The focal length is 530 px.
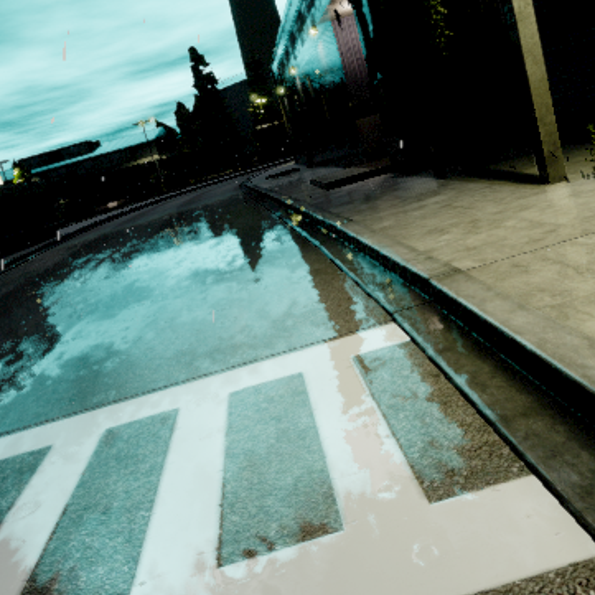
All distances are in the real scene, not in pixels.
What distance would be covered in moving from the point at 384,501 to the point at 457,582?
574 millimetres

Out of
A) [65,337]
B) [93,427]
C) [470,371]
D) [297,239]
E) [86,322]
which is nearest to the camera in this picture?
[470,371]

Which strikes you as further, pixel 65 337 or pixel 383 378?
pixel 65 337

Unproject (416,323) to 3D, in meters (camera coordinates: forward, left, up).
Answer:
(4.60, -1.00, -0.19)

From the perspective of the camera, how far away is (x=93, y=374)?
5.81 metres

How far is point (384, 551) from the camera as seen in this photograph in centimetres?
251

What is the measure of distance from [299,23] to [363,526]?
81.2ft

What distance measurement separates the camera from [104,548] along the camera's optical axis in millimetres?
3033

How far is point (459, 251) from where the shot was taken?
18.2 feet

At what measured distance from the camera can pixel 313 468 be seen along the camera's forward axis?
10.5 feet

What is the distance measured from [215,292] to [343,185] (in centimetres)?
810

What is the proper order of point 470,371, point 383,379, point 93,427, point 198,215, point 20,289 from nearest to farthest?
point 470,371 → point 383,379 → point 93,427 → point 20,289 → point 198,215

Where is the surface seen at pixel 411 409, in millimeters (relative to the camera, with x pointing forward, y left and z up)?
(3512, -715, -682)

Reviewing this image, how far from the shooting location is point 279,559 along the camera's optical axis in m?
2.62

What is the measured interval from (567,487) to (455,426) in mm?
800

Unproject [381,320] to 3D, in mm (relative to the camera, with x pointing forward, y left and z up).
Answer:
(5056, -780, -182)

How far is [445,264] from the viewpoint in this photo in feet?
17.0

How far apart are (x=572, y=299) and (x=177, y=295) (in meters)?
6.00

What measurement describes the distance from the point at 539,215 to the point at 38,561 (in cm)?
569

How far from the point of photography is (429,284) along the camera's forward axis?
194 inches

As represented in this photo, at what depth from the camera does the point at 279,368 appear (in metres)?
4.67

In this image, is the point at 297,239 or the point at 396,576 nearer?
the point at 396,576

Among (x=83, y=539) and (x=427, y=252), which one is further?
(x=427, y=252)
